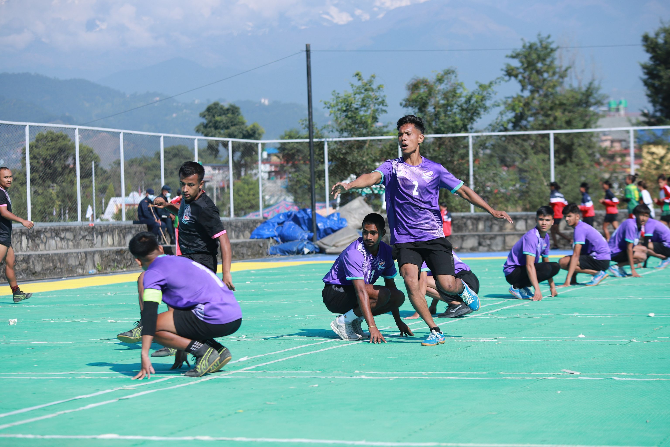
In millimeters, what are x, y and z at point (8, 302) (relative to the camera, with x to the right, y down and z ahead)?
(-5115, 1240, 11742)

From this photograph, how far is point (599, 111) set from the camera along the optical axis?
49969 mm

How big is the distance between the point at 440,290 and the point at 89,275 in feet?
38.2

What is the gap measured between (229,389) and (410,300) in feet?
7.59

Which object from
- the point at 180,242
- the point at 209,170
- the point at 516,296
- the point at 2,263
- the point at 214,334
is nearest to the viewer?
the point at 214,334

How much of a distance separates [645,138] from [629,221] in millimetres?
11049

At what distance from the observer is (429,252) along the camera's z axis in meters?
7.10

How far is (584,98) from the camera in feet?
163

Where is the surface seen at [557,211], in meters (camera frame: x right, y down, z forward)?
(6.30, -0.33, 21.16)

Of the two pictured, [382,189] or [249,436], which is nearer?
[249,436]

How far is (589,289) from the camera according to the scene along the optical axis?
1193cm

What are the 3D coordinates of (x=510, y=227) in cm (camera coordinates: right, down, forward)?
(552, 11, 2359)

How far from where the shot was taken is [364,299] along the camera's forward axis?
7023 mm

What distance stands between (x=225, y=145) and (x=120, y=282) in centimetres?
1012

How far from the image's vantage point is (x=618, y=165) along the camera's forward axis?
2288 centimetres

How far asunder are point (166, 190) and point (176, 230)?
1230 centimetres

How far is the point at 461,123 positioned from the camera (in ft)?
113

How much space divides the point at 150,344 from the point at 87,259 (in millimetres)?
12241

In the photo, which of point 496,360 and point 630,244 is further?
point 630,244

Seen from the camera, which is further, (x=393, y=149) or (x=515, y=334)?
(x=393, y=149)

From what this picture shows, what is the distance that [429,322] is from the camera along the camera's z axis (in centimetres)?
686

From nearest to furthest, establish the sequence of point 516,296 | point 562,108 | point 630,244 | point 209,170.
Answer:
point 516,296 → point 630,244 → point 209,170 → point 562,108

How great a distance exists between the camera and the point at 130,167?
20.0m
